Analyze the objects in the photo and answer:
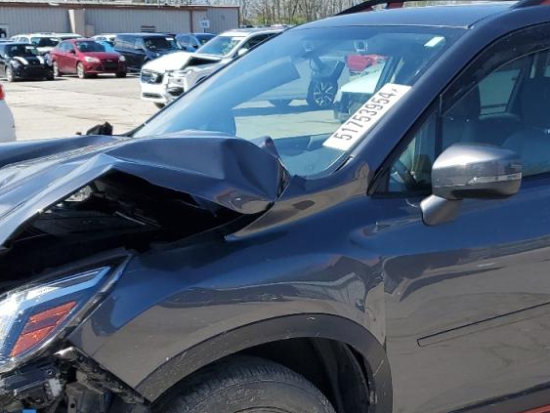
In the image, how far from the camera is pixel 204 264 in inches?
114

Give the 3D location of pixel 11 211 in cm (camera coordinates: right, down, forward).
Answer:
(-82, 2, 309)

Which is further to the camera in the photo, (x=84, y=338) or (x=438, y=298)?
(x=438, y=298)

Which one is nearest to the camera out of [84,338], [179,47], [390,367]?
[84,338]

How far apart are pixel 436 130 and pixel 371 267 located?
57cm

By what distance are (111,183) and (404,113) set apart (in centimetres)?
103

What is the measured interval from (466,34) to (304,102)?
70 cm

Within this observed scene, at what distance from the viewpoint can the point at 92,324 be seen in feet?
8.86

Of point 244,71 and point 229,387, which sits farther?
point 244,71

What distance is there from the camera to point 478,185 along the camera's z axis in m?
3.02

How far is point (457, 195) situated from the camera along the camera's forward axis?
3129mm

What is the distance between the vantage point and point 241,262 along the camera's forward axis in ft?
9.66

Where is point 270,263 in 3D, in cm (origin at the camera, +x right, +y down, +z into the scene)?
(-1, 18, 297)

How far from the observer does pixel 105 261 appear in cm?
292

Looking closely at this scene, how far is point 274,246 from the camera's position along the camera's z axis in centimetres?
301

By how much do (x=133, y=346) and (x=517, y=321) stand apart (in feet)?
4.77

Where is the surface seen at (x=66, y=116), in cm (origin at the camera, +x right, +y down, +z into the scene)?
(-446, -190, 2138)

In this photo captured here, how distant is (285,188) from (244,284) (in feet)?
1.18

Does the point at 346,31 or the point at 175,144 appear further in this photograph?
the point at 346,31

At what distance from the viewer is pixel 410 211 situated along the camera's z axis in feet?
10.5

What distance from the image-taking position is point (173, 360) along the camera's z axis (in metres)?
2.79

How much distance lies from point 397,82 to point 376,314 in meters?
0.87

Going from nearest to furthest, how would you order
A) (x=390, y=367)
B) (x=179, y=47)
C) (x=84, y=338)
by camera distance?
1. (x=84, y=338)
2. (x=390, y=367)
3. (x=179, y=47)
